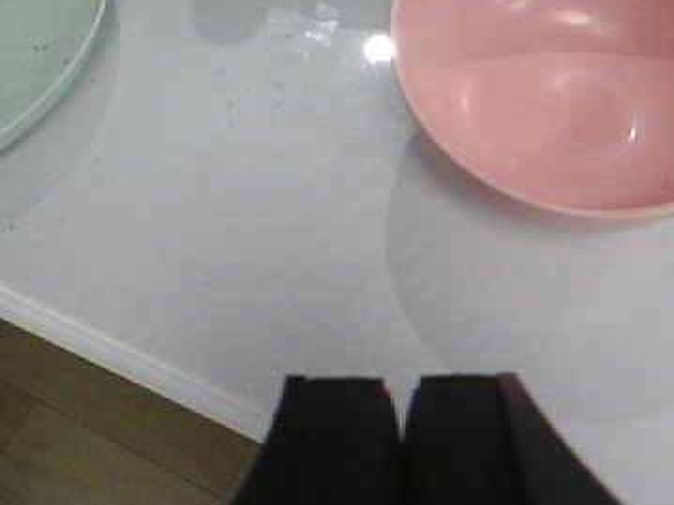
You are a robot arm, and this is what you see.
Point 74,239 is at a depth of 13.4 in.
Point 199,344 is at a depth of 12.8 in.
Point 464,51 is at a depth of 13.8 in.
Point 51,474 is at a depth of 43.9 in.
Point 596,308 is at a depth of 12.9 in.
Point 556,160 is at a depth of 13.5 in.
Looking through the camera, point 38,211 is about 13.6 in away.
